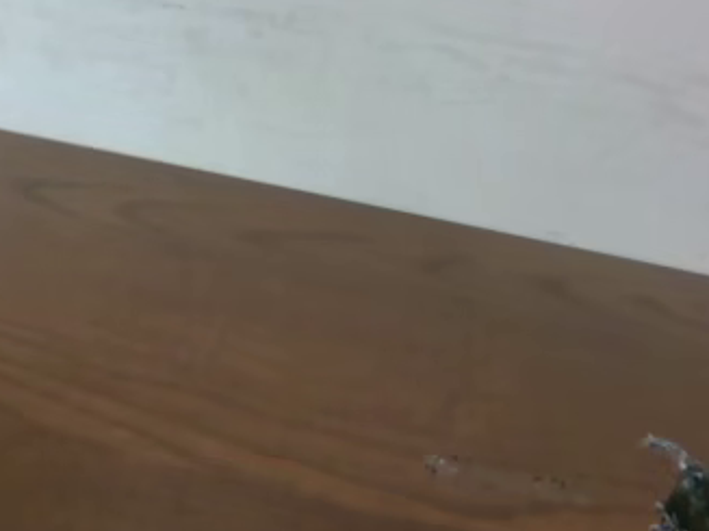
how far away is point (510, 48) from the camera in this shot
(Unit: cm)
56.4 centimeters
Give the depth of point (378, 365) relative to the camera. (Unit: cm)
42.4 centimeters
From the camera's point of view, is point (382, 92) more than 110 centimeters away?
No
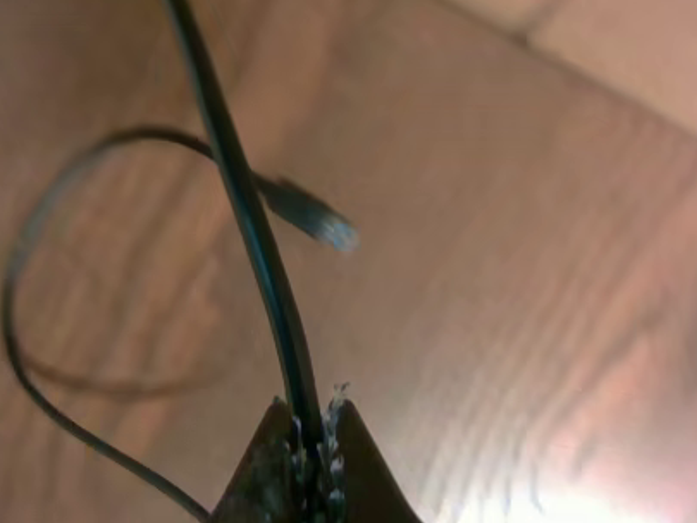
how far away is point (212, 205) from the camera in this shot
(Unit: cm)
25.8 centimeters
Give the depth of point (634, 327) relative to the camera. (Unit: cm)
27.0 centimeters
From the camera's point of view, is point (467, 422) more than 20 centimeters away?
Yes
